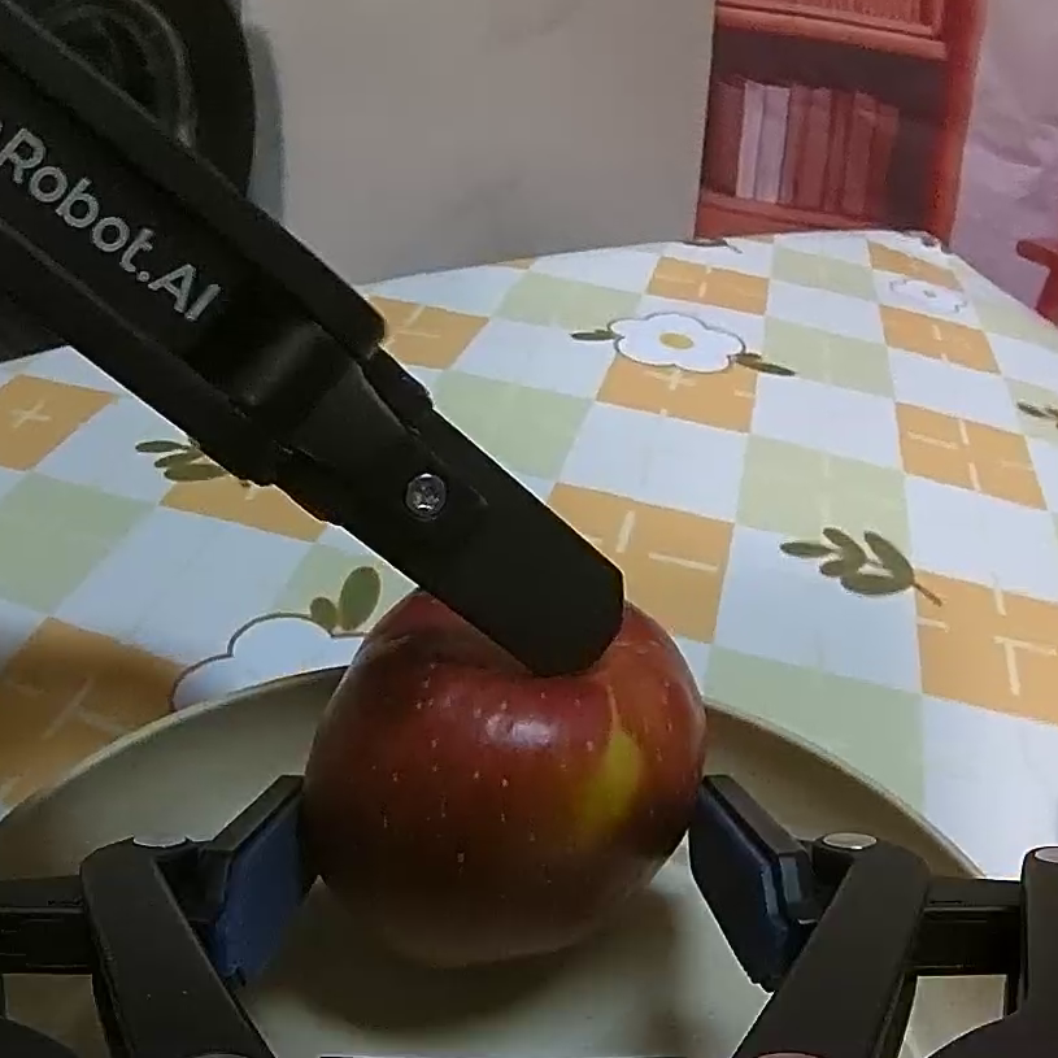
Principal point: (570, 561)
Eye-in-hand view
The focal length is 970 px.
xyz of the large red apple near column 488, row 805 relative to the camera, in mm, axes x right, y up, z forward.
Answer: (-2, -28, 115)
